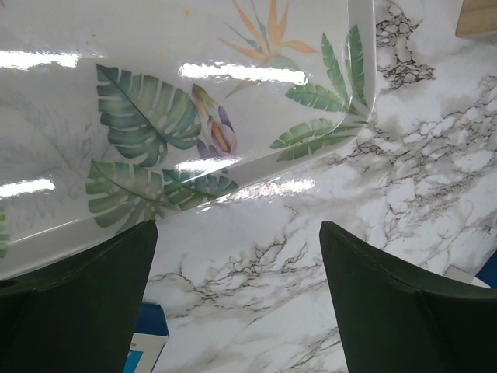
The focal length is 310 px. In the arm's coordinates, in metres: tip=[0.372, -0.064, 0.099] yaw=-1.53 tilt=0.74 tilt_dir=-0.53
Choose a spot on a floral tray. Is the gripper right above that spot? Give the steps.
Floral tray: pixel (145, 109)
Where the gripper would land: (199, 195)
Gap right in the picture ~ -0.029 m
Gap up in the picture ~ 0.056 m
Picture right, in the arm's axes = (cos(yaw), sin(yaw)) = (cos(-1.53), sin(-1.53)) = (0.041, -0.999)
Picture up, in the arm's axes = (-sin(yaw), cos(yaw)) = (0.999, 0.041)
Move = gap right * picture right + gap up * picture up = -0.029 * (0.041, -0.999) + 0.056 * (0.999, 0.041) = (0.055, 0.031) m
Goal = tip + move = (0.372, -0.064) + (0.055, 0.031) = (0.427, -0.033) m
Distance to move = sqrt(0.055**2 + 0.031**2) = 0.063 m
Lined up (within 0.02 m)? 0.063 >= 0.02, so no
